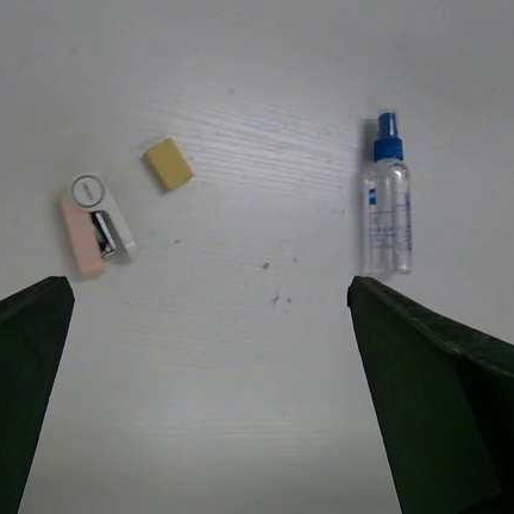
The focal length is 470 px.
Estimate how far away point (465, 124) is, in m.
0.408
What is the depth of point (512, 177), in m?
0.419
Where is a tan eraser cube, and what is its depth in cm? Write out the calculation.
Position in the image: (168, 164)
Edges: (155, 145), (180, 186)
Apparent size = √((180 - 155)² + (186 - 145)²) = 48 px
Actual size ≈ 3.3 cm
Distance from the camera = focal length · actual size / apparent size = 470 · 3.3 / 48 = 32.3 cm
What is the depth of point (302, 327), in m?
0.360
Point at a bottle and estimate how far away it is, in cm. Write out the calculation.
Position in the image: (388, 198)
Edges: (385, 276), (387, 112)
Apparent size = √((387 - 385)² + (276 - 112)²) = 164 px
Actual size ≈ 13.2 cm
Distance from the camera = focal length · actual size / apparent size = 470 · 13.2 / 164 = 37.8 cm
